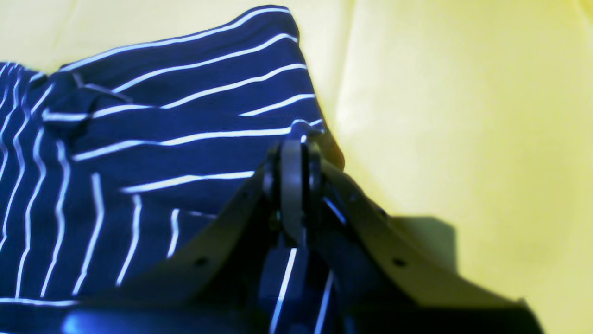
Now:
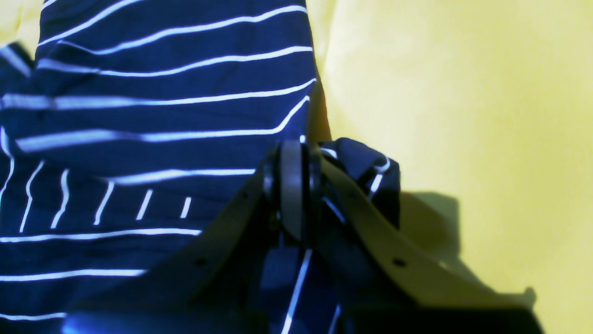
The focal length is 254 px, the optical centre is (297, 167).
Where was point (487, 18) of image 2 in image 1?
[477, 100]
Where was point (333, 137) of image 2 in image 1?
hidden
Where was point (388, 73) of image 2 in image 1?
[390, 151]
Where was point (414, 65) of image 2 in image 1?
[413, 143]
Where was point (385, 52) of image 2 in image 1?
[386, 131]
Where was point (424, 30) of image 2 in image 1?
[421, 111]
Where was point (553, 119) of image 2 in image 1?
[544, 194]
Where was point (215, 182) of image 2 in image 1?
hidden
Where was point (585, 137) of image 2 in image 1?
[576, 211]
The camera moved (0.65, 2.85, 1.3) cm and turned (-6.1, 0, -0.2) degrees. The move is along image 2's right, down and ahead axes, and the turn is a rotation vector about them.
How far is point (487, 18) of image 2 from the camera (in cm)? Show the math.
In image 1: (477, 100)
Lens distortion: small
Corrected for the turn = (477, 100) rotated by (6.1, 0, 0.2) degrees = (484, 71)
Disparity in y = 71 - 18 = 53 px
Pixels from centre = 71 - 167 = -96 px
Depth = (focal length * move down - pixels from centre * move ahead) / disparity = (254 * 2.85 - (-96) * 1.3) / 53 = (723.9 - (-124.8)) / 53 = 848.7 / 53 = 16.0 cm
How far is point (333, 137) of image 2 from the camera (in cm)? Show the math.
In image 1: hidden, so can't triangulate
Depth ~ 15.2 cm
